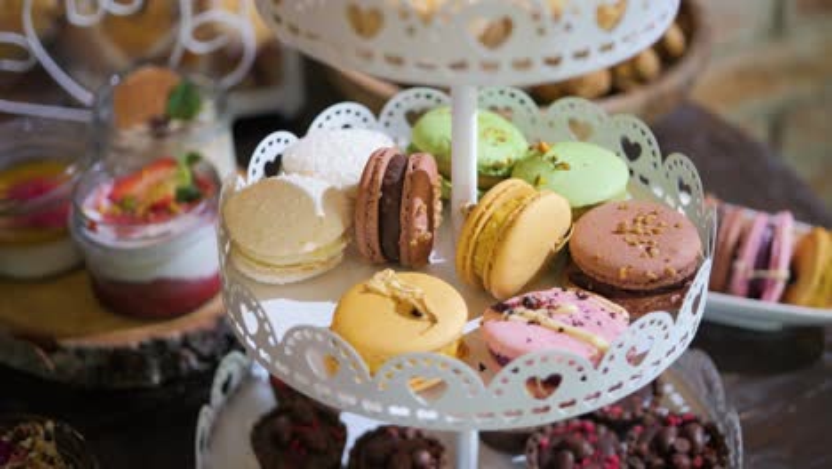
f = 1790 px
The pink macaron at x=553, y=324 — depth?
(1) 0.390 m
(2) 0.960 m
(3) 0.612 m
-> 3
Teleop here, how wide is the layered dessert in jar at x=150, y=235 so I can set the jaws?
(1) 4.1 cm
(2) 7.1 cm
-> 2
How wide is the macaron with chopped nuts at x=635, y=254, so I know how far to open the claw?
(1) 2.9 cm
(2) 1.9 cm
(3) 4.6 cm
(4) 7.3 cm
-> 3
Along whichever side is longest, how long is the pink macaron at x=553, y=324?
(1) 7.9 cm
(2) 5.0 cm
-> 2
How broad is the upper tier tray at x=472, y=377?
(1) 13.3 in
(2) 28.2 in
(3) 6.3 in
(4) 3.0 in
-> 3
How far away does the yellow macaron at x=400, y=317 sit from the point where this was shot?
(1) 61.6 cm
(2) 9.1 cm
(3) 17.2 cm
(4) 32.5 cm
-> 1
